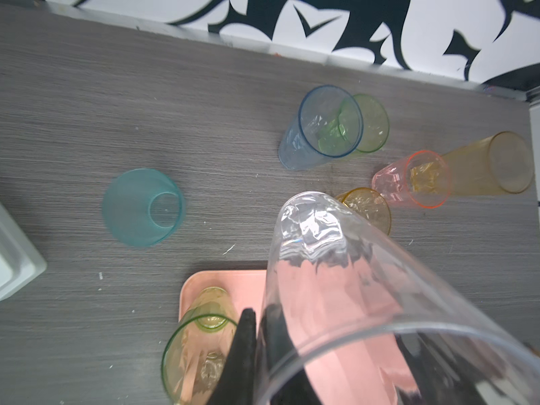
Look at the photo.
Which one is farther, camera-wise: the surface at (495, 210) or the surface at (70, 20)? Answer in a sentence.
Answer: I think the surface at (495, 210).
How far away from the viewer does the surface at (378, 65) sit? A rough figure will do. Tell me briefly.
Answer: 19 inches.
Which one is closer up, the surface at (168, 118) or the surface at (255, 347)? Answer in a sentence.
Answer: It's the surface at (255, 347).
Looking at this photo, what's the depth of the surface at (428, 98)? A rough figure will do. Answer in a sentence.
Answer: The depth is 19 inches.
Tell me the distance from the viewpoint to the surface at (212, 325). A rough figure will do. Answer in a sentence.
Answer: The camera is 14 inches from the surface at (212, 325).
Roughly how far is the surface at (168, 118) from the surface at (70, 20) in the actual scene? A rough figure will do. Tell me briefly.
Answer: Roughly 8 inches.
